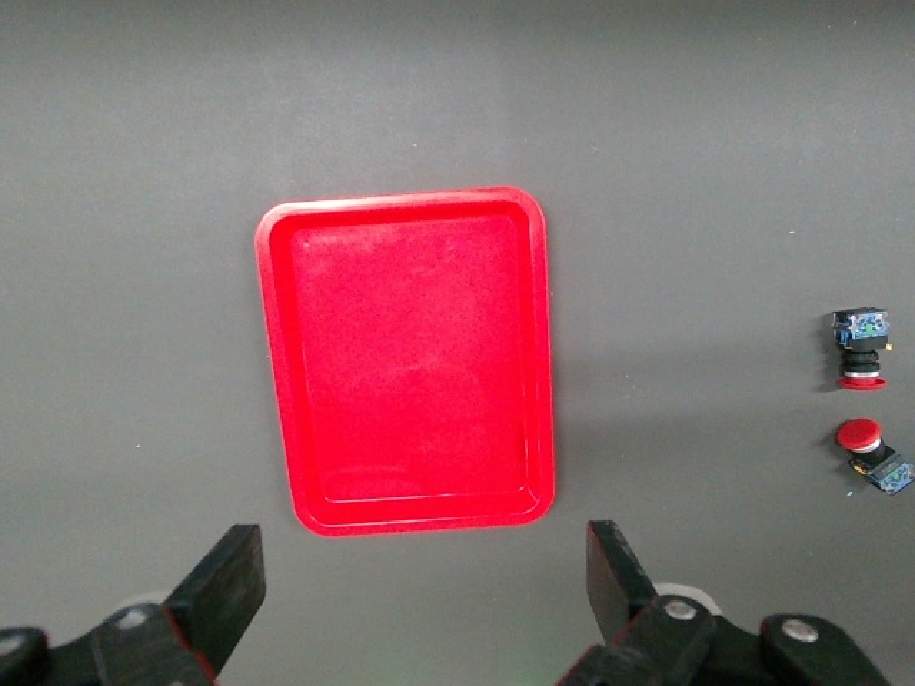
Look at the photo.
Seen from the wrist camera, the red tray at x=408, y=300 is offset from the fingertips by 4.3 cm left.
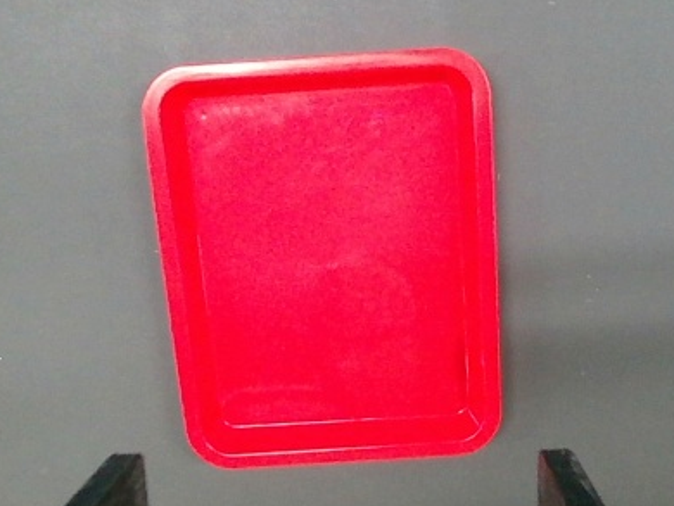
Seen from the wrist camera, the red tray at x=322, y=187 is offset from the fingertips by 4.3 cm left.
